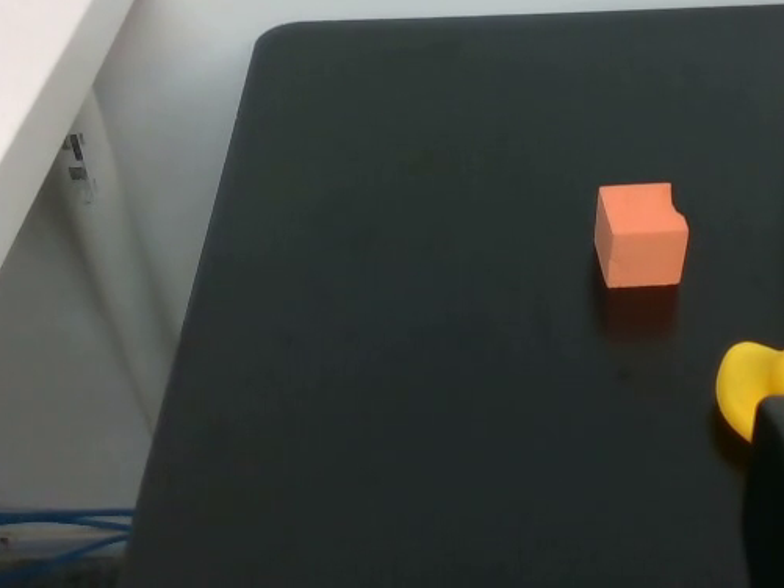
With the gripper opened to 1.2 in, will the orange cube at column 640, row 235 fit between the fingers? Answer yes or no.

No.

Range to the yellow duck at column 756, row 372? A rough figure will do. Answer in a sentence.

The camera is separated from the yellow duck at column 756, row 372 by 39 cm.

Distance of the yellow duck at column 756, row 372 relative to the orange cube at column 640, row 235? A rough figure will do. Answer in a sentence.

The distance of the orange cube at column 640, row 235 from the yellow duck at column 756, row 372 is about 8 cm.

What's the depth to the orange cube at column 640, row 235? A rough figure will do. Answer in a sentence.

The camera is separated from the orange cube at column 640, row 235 by 44 cm.

